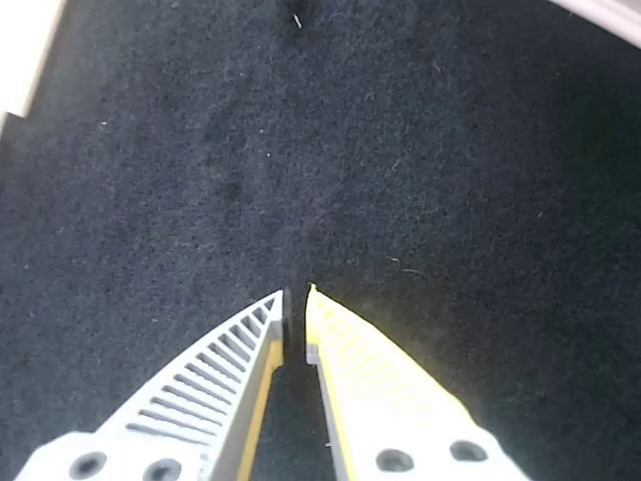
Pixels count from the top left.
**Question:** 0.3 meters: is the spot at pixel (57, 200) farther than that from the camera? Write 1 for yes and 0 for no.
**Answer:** 0

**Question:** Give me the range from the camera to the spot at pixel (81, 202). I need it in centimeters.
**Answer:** 14.3 centimeters

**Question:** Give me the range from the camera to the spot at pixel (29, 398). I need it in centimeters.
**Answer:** 13.9 centimeters

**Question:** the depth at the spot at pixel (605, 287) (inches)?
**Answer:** 5.3 inches

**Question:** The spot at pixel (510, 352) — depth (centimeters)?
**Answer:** 13.4 centimeters

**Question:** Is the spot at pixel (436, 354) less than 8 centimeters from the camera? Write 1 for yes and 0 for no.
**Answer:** 0

